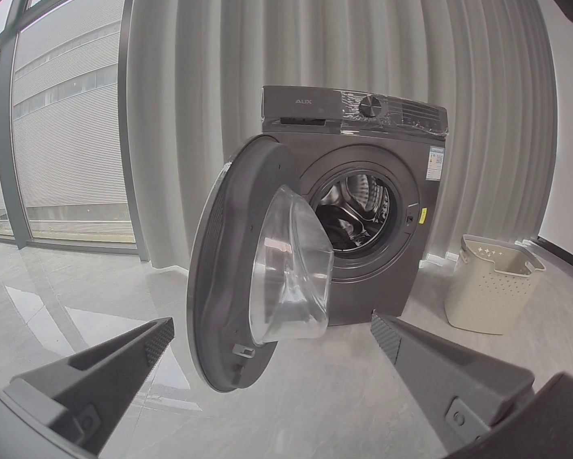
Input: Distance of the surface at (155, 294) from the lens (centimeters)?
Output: About 91.4 cm
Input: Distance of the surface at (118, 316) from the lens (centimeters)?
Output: About 73.6 cm
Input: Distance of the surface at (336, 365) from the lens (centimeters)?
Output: About 66.0 cm
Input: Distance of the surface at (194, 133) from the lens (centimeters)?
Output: About 86.5 cm
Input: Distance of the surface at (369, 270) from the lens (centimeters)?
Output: About 72.1 cm
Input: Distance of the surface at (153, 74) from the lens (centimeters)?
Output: About 71.4 cm
